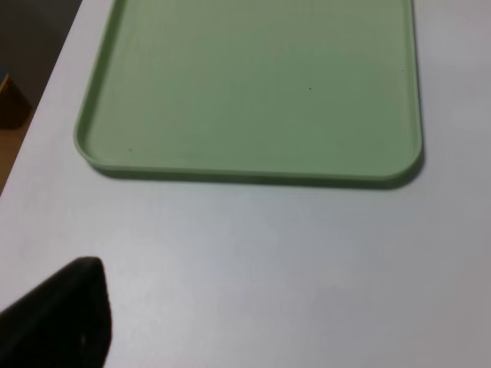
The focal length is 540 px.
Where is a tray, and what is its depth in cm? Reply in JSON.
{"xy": [267, 49], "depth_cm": 45.4}
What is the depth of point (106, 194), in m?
0.39
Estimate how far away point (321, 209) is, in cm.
37.7
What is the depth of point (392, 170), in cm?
39.1
